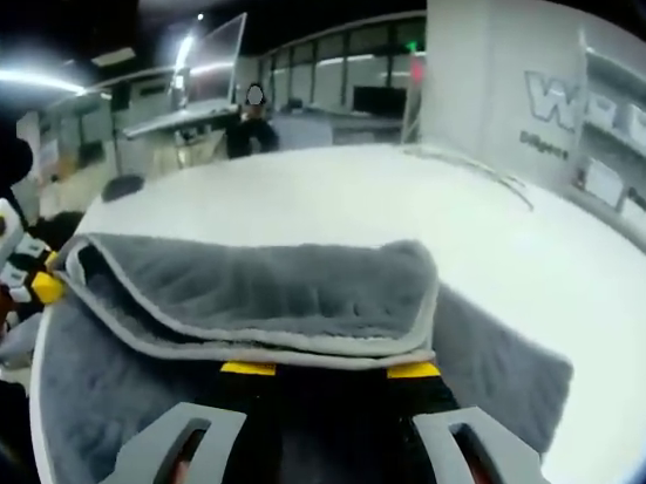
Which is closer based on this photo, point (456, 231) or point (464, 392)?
point (464, 392)

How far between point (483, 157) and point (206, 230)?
8.541 ft

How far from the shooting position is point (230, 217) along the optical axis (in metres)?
0.298

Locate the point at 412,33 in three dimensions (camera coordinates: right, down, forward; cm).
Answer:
(123.5, -287.6, 236.0)

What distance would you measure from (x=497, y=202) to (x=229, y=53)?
0.671 metres

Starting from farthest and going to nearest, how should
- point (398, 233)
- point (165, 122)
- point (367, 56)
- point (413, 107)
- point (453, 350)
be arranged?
point (367, 56) → point (413, 107) → point (165, 122) → point (398, 233) → point (453, 350)

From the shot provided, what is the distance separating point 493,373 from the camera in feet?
0.389

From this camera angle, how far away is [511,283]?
0.669 feet

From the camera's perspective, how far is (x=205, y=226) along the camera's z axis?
27.6 cm

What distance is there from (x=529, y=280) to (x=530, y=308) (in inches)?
2.05

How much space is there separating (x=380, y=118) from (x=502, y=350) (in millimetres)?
2494

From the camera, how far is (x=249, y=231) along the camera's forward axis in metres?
0.271

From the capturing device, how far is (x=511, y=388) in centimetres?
10.4

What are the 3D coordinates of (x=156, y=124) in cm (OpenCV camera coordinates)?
(-33.8, -23.7, 38.0)

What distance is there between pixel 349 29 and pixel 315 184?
169.56 inches

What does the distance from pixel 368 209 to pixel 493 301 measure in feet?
0.670

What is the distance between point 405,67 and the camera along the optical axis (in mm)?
2725

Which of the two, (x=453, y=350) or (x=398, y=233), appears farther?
(x=398, y=233)

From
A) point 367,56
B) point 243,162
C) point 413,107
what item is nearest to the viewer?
point 243,162

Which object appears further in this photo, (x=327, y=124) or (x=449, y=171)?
(x=327, y=124)

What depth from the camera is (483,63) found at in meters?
1.525

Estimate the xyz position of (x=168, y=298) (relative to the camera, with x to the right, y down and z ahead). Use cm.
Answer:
(-8.8, 3.3, 12.0)

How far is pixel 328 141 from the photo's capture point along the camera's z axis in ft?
6.730
